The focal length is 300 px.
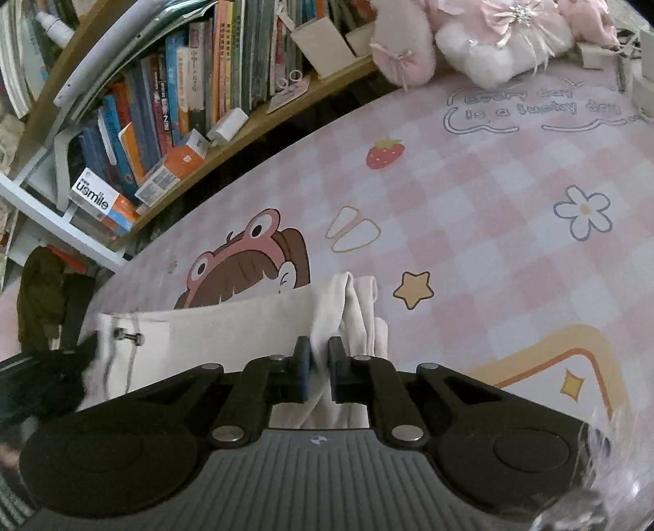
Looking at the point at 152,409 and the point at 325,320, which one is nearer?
the point at 152,409

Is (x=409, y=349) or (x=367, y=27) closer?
(x=409, y=349)

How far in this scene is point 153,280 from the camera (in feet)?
1.337

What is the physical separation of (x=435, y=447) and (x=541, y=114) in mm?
266

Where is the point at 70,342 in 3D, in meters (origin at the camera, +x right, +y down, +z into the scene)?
(-0.595, 0.166, 0.542)

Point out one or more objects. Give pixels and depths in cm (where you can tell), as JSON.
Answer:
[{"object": "printed frog-hat cartoon", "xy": [249, 262], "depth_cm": 28.7}, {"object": "bookshelf", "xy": [172, 102], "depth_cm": 37.3}, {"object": "yellow star", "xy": [414, 289], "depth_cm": 18.0}, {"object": "cream garment", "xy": [229, 327]}]

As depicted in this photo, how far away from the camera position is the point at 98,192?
0.429 m

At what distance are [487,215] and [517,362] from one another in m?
0.096

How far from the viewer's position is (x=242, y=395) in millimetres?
71

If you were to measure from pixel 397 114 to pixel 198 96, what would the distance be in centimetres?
30.6

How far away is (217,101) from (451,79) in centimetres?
32.5

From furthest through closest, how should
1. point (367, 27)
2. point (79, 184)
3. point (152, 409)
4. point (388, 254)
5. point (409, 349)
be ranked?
point (79, 184), point (367, 27), point (388, 254), point (409, 349), point (152, 409)

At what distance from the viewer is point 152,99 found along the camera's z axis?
1.179 feet

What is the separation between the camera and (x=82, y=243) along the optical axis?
1.579 ft

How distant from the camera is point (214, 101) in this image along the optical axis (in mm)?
389

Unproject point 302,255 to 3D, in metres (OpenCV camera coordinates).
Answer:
(-0.012, -0.014, 0.250)

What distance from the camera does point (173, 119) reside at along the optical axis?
0.398m

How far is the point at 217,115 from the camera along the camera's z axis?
0.405 metres
